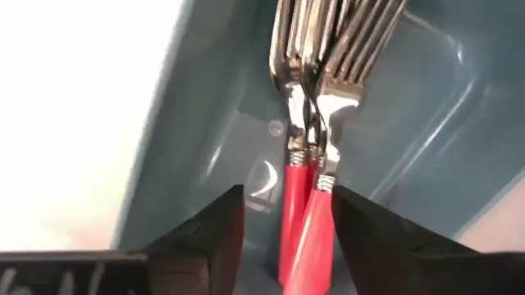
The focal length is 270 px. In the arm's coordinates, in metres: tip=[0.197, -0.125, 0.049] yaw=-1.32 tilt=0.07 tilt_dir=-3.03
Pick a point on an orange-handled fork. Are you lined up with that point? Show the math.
Orange-handled fork: at (367, 33)
Going straight down, the gripper lands at: (283, 152)
Offset right in the image ≈ 0.036 m
Offset up in the image ≈ 0.061 m
Image right, in the arm's axes = (cos(yaw), sin(yaw)) = (cos(-1.32), sin(-1.32)) = (0.248, -0.969)
Image up, in the arm's axes = (-sin(yaw), cos(yaw)) = (0.969, 0.248)
Move = offset right * image right + offset up * image up = 0.036 * (0.248, -0.969) + 0.061 * (0.969, 0.248) = (0.068, -0.020) m
New position = tip + move = (0.197, -0.125) + (0.068, -0.020) = (0.265, -0.145) m
Length of the move = sqrt(0.068^2 + (-0.020)^2) = 0.071 m
Lined up (within 0.02 m)? 0.071 >= 0.02, so no
